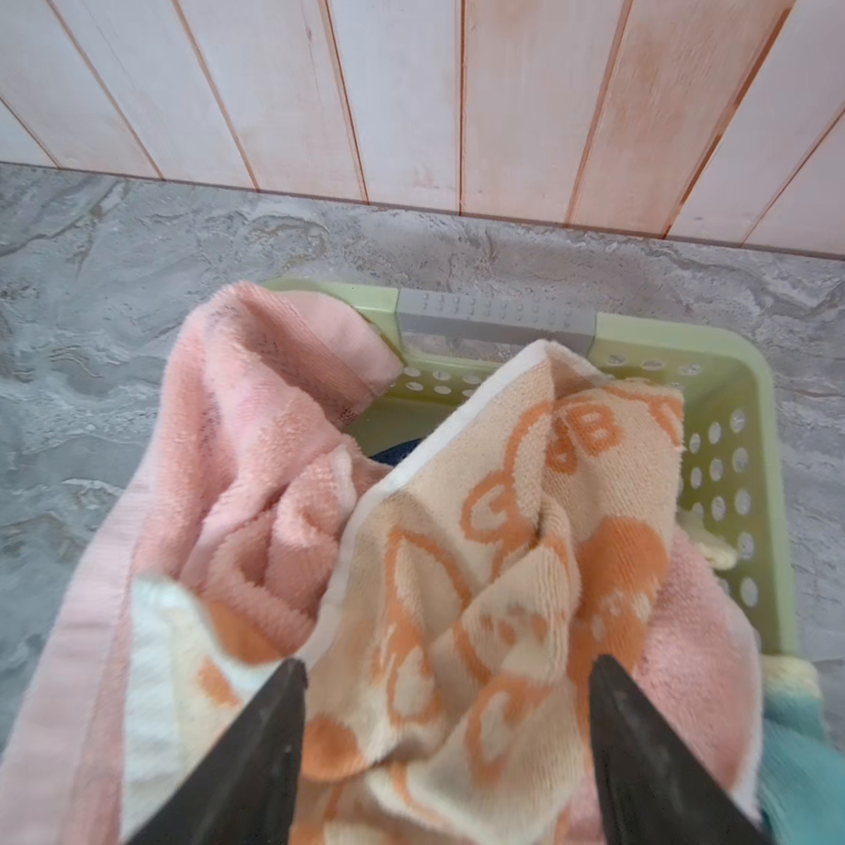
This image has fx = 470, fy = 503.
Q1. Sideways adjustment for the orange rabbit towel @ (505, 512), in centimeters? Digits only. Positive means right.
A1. +1.8

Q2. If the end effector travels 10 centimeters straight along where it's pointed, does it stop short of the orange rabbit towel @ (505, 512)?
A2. No.

